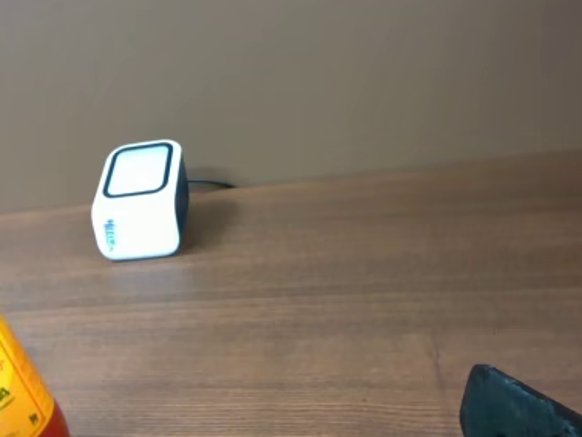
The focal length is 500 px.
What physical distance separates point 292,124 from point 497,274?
282 millimetres

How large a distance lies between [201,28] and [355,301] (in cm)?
34.0

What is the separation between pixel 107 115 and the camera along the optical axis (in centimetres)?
59.2

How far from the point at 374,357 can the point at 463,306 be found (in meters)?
0.086

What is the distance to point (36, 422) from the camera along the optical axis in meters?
0.249

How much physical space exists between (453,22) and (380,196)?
0.642ft

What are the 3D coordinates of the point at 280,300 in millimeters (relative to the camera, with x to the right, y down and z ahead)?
(-11, 69, 426)

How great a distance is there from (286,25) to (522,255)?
32.4 centimetres

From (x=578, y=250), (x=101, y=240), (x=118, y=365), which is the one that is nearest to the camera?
(x=118, y=365)

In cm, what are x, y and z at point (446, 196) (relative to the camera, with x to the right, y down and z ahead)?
(16.0, -2.3, 55.1)

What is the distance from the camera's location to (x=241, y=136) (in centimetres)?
60.5

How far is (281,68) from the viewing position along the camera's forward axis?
56.5 cm

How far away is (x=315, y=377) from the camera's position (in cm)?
34.6

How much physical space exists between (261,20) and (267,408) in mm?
399

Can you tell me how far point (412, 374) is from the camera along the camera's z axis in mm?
343

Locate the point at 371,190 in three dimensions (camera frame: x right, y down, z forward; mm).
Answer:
(88, -32, 586)

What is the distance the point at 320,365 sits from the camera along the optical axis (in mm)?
356

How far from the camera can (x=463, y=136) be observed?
60.5 centimetres

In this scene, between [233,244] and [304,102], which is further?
[304,102]

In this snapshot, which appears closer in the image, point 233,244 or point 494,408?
point 494,408

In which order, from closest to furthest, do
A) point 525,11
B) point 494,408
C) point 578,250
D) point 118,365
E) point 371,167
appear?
1. point 494,408
2. point 118,365
3. point 578,250
4. point 525,11
5. point 371,167

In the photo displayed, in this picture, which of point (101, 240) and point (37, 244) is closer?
point (101, 240)

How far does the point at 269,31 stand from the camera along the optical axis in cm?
54.5
